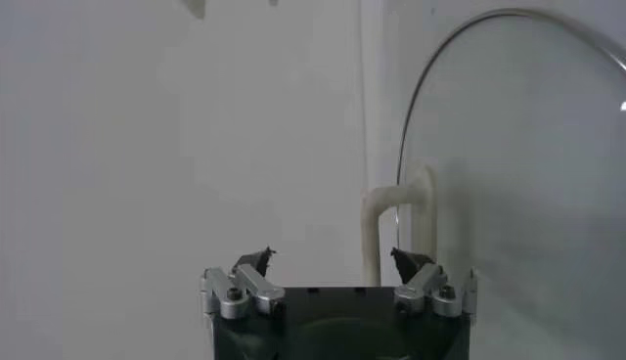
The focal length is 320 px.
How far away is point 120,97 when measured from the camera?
48.5cm

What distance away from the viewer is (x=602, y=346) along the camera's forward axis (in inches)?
4.94

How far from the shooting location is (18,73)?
18.58 inches

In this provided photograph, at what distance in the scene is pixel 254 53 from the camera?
49.8cm

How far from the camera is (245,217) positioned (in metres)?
0.521

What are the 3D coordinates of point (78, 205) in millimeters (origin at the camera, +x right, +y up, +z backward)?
(-361, -37, -487)

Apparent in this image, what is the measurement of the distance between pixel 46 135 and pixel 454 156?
0.563m

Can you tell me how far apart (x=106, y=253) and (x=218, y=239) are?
17.2 cm

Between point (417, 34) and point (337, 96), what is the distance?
241 millimetres

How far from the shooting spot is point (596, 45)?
0.119 meters

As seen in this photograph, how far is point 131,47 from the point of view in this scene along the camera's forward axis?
483 millimetres

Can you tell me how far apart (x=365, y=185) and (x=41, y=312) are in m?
0.540

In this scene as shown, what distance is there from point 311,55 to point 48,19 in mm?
395

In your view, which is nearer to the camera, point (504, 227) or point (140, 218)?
point (504, 227)

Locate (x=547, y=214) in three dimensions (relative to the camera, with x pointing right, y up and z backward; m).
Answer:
(0.108, -0.016, -0.148)

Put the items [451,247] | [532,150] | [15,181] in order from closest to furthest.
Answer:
1. [532,150]
2. [451,247]
3. [15,181]

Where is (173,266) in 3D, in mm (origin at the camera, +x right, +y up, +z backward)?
(-223, -134, -506)

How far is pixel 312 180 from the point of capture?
52.3cm

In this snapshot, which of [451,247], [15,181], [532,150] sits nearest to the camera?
[532,150]

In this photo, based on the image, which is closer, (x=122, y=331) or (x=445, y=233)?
(x=445, y=233)

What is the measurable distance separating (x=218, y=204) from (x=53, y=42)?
342 millimetres

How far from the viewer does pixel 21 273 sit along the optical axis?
0.485m
